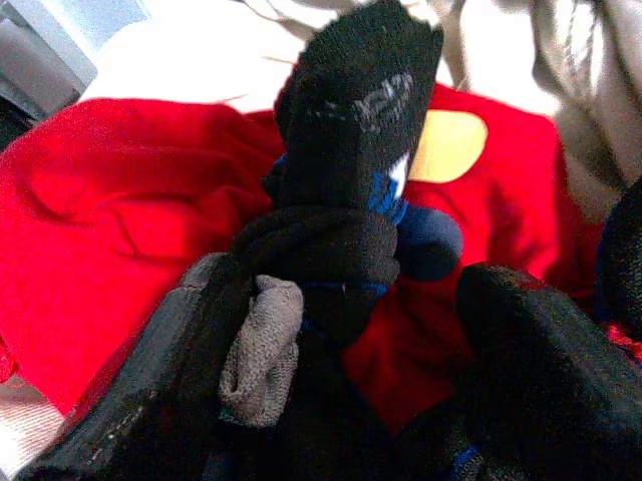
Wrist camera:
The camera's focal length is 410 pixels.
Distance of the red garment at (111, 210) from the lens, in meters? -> Approx. 0.117 meters
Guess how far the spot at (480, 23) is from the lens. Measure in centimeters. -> Approx. 15.2 centimeters
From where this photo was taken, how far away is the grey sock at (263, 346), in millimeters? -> Approx. 84 millimeters
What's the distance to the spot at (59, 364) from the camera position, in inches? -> Approx. 3.7 inches
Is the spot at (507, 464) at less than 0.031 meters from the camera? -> No
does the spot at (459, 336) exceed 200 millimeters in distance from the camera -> No
